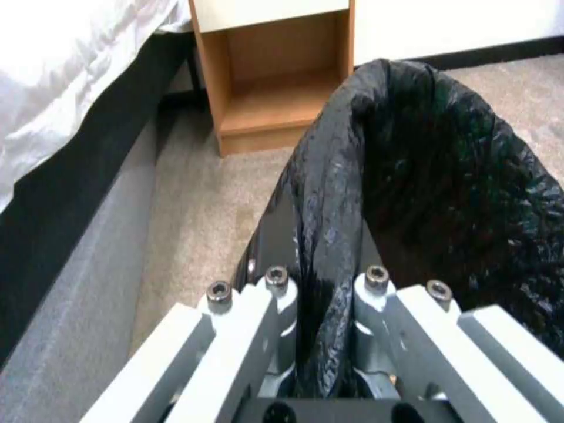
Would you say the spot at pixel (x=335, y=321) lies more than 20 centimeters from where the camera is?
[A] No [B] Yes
[A]
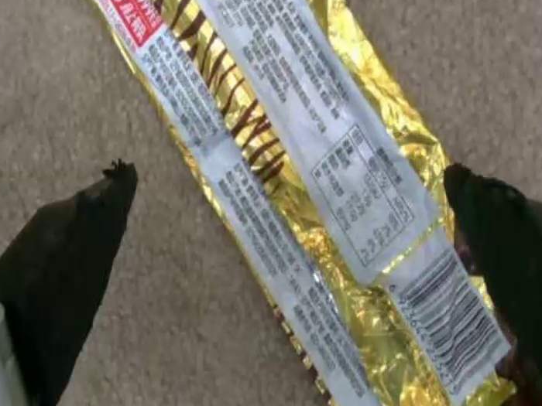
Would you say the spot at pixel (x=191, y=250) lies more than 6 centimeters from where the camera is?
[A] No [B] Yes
[B]
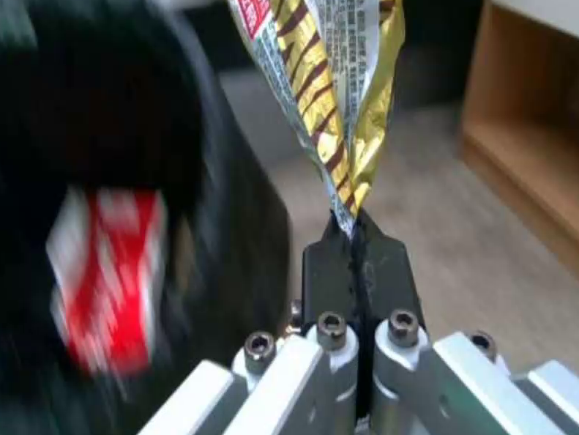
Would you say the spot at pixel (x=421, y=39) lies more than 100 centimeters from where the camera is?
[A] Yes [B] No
[B]
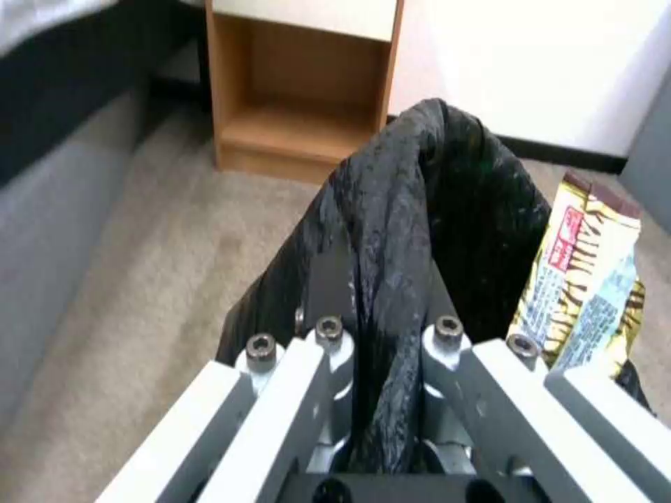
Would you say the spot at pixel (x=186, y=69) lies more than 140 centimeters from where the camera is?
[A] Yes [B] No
[B]
